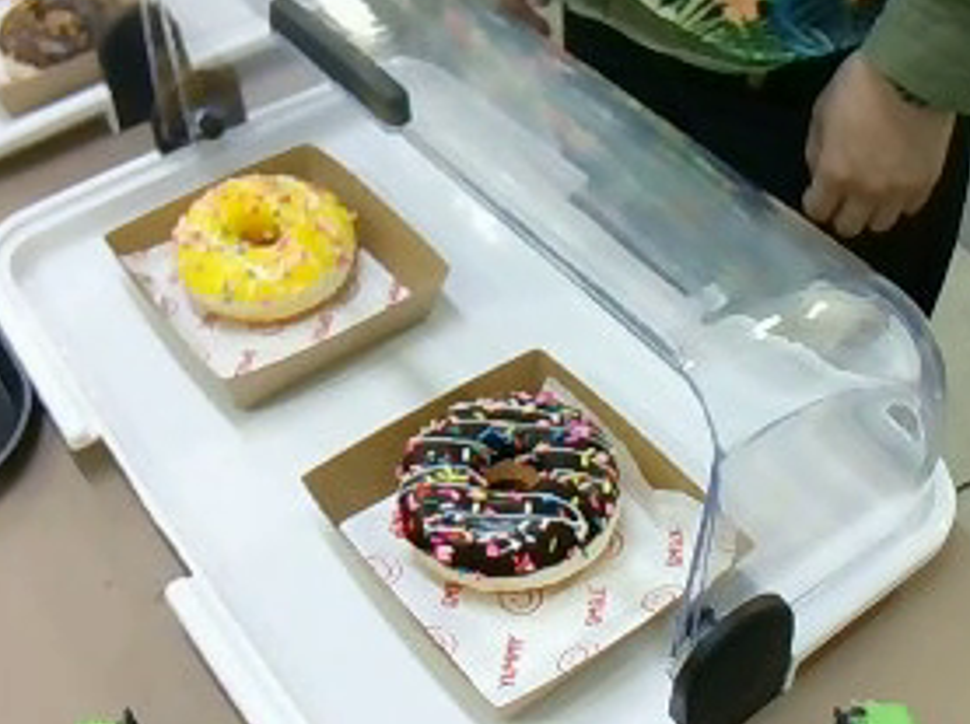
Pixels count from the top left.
I'm curious, is the donut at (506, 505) wider than 160 mm?
Options: Yes | No
Answer: No
To be placed on the shallow brown holder at (404, 253), does the donut have to go down or up in the frame?
Options: up | down
Answer: up
